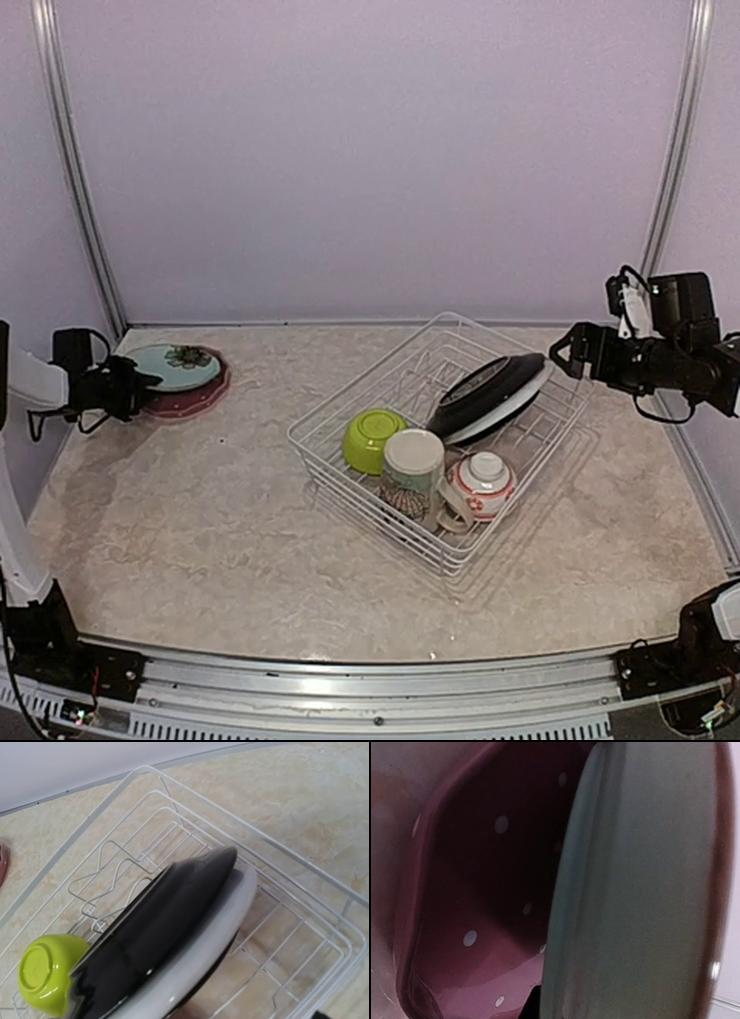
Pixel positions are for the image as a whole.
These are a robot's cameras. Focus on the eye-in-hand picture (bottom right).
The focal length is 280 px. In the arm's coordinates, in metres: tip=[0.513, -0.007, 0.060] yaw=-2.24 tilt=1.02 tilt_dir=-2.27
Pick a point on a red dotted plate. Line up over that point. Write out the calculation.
Red dotted plate: pixel (485, 873)
Going straight down, the gripper lands at: (493, 957)
Offset right in the picture ≈ 0.006 m, ignoring height (the point only appears left of the landing spot because of the viewpoint)
Offset up in the picture ≈ 0.038 m
Picture right, in the arm's axes = (cos(yaw), sin(yaw)) = (cos(-2.24), sin(-2.24)) = (-0.620, -0.784)
Picture up, in the arm's axes = (-sin(yaw), cos(yaw)) = (0.784, -0.620)
Move = offset right × picture right + offset up × picture up = 0.006 × (-0.620, -0.784) + 0.038 × (0.784, -0.620) = (0.026, -0.028) m
Target = tip + move = (0.513, -0.007) + (0.026, -0.028) = (0.539, -0.035) m
Length of the move = √(0.026² + (-0.028)²) = 0.038 m
Lined up before the move (within 0.02 m)? 0.038 ≥ 0.02, so no
